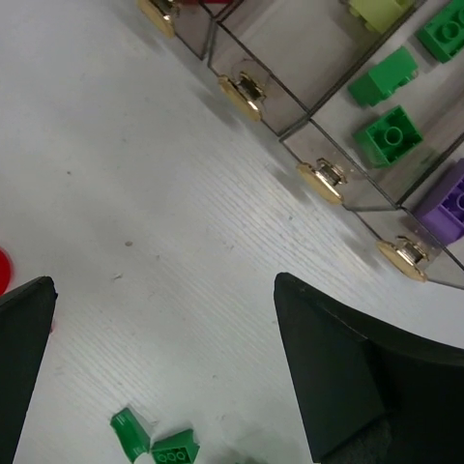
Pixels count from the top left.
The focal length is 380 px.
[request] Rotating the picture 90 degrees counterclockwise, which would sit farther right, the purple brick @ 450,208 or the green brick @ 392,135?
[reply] the purple brick
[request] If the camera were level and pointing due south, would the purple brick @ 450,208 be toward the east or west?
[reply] west
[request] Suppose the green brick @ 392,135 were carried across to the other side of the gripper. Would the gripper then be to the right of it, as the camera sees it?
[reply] yes
